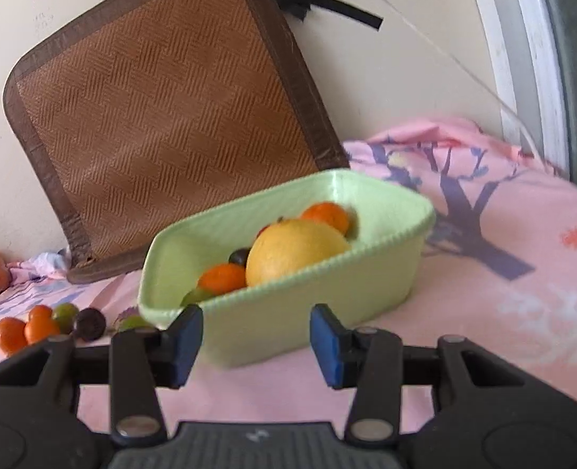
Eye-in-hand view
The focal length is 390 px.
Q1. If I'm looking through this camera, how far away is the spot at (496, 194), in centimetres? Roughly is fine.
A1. 30 cm.

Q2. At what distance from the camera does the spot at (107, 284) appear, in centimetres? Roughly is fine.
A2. 41 cm.

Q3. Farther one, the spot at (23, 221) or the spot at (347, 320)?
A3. The spot at (23, 221).

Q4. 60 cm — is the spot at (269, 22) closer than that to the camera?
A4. Yes.

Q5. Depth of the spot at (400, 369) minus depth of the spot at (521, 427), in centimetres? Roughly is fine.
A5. 3 cm.

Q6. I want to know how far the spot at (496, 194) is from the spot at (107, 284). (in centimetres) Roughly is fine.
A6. 40 cm.

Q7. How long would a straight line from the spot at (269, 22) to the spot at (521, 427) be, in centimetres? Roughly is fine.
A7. 46 cm.

